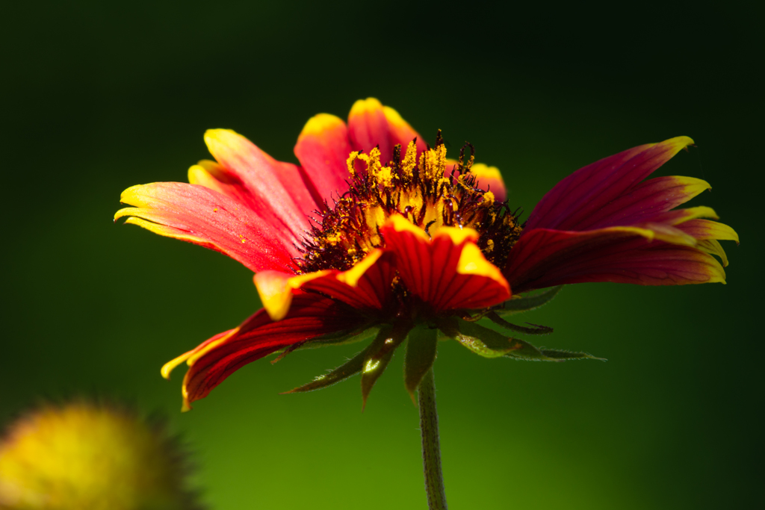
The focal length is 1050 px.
Q1. Work out how far the flower petal at (606,259) is from the camera's viewpoint. I need it in centimeters. Just the number.
A1. 10.9

Q2. Depth of the flower center disc at (412,202) from the viewer in centimeters? Just the number.
A2. 11.9

Q3. How far into the scene is the green sepal at (342,369), counting from the camera in centimeters? Just the number.
A3. 10.7

Q4. What depth would a depth sensor at the camera report for pixel (630,248) in centimeters? Just the number.
A4. 10.7

Q5. How much is the distance from the flower petal at (606,259) to the green sepal at (342,369) in centimeters? Just the number.
A5. 3.0

Q6. In this photo, does pixel (498,219) lie less than 20 centimetres from the point the shot was taken from?
A6. yes

Q7. How far off is pixel (415,199) from whoever took this picture in centimeters? Just the number.
A7. 11.9

Q8. Let me know the depth of pixel (441,271). I need it in centimeters. Just the number.
A8. 10.2

